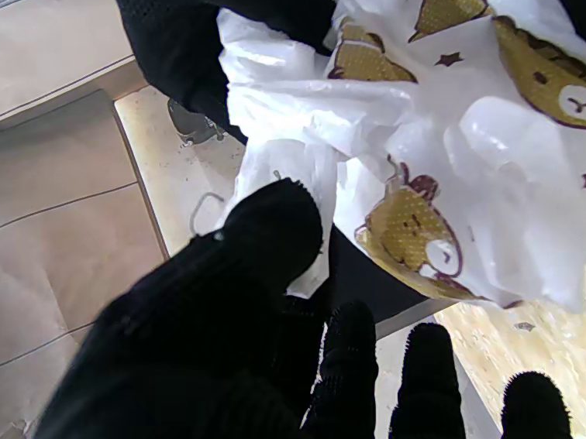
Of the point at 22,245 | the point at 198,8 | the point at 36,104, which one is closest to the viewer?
the point at 198,8

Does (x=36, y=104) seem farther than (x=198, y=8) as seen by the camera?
Yes

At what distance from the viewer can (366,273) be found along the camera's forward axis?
0.841ft

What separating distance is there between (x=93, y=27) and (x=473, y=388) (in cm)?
94.5

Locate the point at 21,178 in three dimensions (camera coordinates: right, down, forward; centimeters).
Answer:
(-48.1, -7.2, 76.7)

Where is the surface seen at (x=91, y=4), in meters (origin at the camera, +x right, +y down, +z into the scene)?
(-0.409, -0.436, 0.891)

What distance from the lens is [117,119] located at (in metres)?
0.843

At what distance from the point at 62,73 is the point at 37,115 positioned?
96 millimetres

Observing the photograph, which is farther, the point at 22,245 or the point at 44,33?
the point at 44,33

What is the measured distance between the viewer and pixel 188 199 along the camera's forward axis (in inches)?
29.34

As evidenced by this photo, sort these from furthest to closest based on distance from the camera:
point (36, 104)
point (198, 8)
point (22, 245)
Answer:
point (36, 104) > point (22, 245) > point (198, 8)

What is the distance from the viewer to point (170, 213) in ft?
2.394

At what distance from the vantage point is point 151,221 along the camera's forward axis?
28.19 inches

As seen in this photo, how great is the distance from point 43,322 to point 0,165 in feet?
1.129

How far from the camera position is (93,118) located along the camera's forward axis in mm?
844

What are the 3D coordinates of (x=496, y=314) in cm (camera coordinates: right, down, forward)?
(19.0, 8.9, 38.5)

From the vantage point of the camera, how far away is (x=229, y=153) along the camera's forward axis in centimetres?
80.6

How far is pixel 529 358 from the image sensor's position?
35.3cm

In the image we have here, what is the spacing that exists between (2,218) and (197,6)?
0.719 m

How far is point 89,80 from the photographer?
33.69 inches

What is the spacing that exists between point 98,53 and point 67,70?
6.8cm

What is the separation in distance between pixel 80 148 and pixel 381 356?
2.138 ft
